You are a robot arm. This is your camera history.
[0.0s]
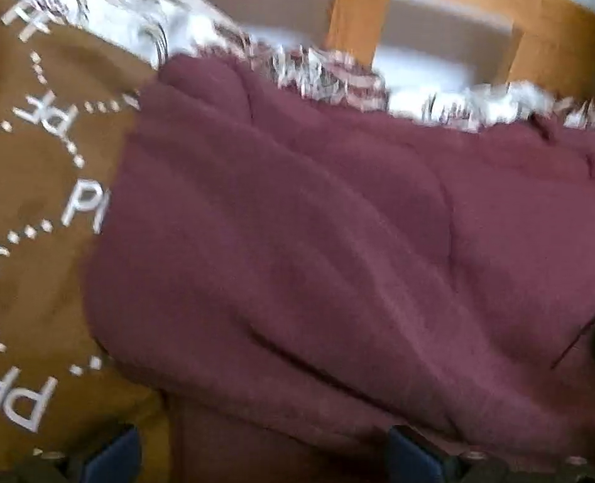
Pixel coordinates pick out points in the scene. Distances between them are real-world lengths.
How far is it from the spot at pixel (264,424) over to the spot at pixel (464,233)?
136 millimetres
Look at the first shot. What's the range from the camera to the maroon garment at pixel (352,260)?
184 millimetres
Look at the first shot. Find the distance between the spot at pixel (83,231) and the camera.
206 millimetres
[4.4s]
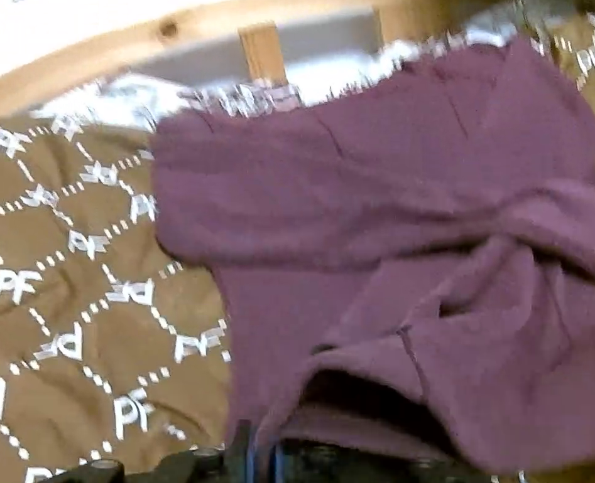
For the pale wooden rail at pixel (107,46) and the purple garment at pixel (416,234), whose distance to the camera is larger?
the pale wooden rail
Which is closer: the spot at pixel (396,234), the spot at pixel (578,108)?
the spot at pixel (396,234)
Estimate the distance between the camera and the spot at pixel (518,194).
338 millimetres
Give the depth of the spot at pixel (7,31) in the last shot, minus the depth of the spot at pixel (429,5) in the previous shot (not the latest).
106 millimetres
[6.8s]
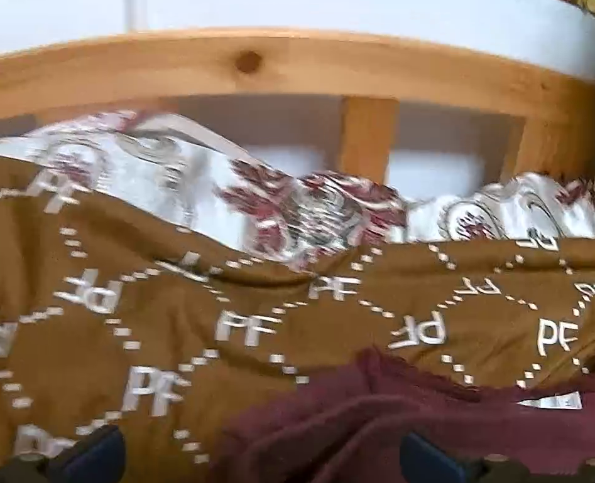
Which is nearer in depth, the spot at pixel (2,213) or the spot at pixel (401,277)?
the spot at pixel (2,213)
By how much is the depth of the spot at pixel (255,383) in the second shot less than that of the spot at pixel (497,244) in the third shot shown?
66 millimetres
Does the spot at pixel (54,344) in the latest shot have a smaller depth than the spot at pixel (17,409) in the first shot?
nope
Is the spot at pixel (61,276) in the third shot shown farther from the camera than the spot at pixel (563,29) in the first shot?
nope
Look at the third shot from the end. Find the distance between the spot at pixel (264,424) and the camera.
161 millimetres
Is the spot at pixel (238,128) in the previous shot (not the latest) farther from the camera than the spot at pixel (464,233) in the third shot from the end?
yep
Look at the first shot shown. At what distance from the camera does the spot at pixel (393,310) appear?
174 millimetres
